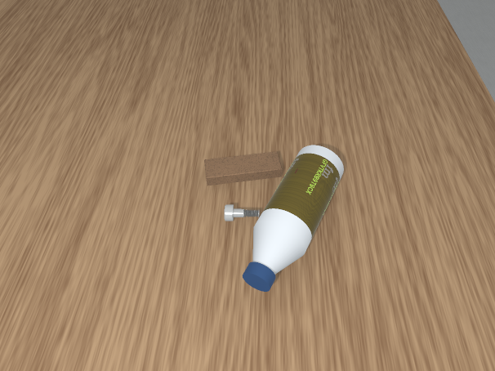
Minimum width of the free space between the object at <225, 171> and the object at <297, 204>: 0.6 inches
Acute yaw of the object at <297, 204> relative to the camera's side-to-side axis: 62°
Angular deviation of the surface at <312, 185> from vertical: 71°
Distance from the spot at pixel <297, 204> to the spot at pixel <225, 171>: 4.9 inches
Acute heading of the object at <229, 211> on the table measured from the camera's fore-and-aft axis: 86°
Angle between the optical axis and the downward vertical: 40°
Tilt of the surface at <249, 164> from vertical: 90°
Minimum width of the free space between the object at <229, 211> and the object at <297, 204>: 0.5 inches
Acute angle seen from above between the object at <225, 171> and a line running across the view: 8°
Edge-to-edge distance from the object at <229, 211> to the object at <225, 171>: 1.7 inches
